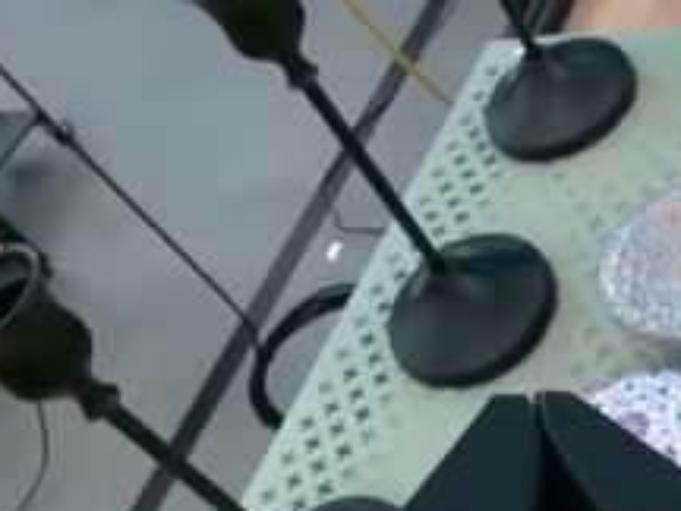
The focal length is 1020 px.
Measure the straight-line distance from pixel x=140, y=288 to pixel x=499, y=165. (in metres)
2.01

Measure the straight-line distance from pixel x=521, y=111 to pixel x=42, y=17. (in metres)
3.66

Measure the straight-line distance from pixel x=193, y=115 to pixel x=42, y=23. (in metres)
1.30

Guess how far pixel x=140, y=288 is from the lens. (in metres)
2.38

